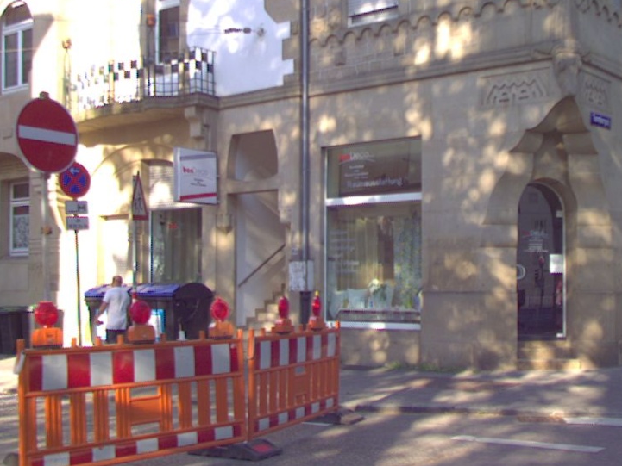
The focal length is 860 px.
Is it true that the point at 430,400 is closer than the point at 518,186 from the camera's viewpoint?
Yes

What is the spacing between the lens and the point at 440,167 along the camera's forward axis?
1394cm

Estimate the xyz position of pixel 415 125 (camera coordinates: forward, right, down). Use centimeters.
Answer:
(1430, 174, -174)

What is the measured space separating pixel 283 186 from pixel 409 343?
374 centimetres

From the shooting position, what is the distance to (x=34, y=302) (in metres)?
20.2

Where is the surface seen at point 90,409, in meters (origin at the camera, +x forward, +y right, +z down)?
(12.12, -3.09, 2.41)

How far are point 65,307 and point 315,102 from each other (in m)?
7.80

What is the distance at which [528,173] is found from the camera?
13.4 meters

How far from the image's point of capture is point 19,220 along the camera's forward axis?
2132 centimetres

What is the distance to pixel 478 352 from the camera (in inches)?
525

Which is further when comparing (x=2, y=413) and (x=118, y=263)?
(x=118, y=263)

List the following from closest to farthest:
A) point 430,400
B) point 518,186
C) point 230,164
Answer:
point 430,400
point 518,186
point 230,164

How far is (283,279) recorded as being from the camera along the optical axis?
18.0 metres

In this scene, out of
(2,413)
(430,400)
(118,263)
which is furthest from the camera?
(118,263)

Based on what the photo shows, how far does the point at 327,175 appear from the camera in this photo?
15.7m

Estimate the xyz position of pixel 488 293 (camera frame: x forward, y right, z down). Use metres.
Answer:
(13.43, 2.80, 0.92)

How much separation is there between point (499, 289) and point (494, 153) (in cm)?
208

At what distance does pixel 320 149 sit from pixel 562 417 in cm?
716

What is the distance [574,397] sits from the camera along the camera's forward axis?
11.4 m

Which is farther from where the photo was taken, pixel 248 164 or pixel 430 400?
pixel 248 164

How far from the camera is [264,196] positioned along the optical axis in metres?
16.1

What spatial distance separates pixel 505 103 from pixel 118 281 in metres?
9.82

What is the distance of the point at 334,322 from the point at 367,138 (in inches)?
129
